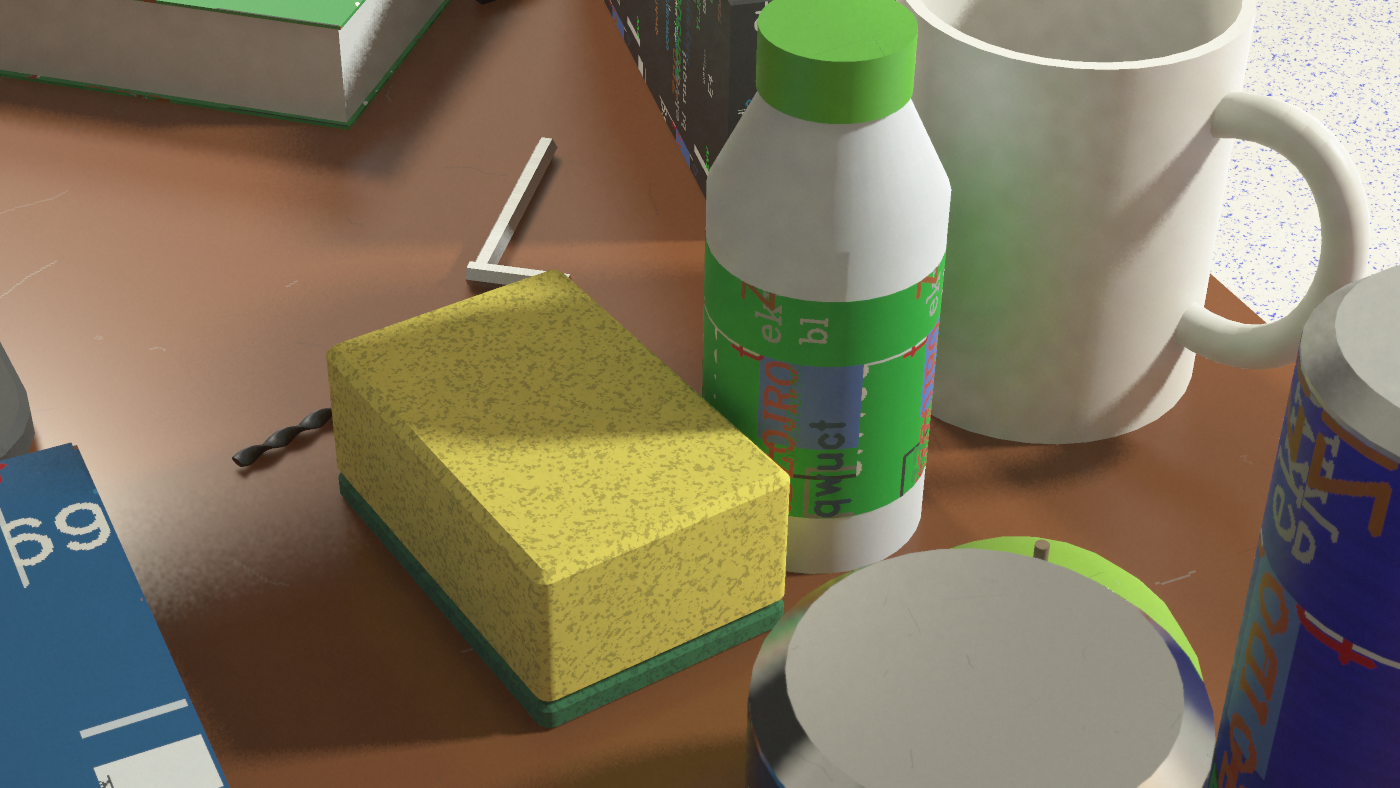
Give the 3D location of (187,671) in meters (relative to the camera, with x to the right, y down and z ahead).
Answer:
(-0.101, 0.055, 0.450)

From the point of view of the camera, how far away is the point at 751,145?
43.3cm

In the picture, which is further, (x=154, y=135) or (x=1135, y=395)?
(x=154, y=135)

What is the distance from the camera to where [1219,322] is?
50.5cm

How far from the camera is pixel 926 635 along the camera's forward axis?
0.26 m

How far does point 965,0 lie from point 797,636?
11.34 inches

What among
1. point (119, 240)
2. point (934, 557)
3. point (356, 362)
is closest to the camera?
point (934, 557)

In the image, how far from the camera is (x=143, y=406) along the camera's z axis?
519 millimetres

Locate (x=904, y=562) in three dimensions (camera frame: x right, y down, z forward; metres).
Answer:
(0.025, 0.020, 0.274)

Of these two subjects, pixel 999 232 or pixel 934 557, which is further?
pixel 999 232

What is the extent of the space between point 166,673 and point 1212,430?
243 millimetres

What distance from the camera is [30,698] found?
0.40 meters

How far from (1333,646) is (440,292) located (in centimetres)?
28.8

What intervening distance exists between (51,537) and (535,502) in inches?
3.65

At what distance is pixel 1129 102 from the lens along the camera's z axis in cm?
46.2

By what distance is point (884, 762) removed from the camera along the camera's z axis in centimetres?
24.8

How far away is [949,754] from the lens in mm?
249
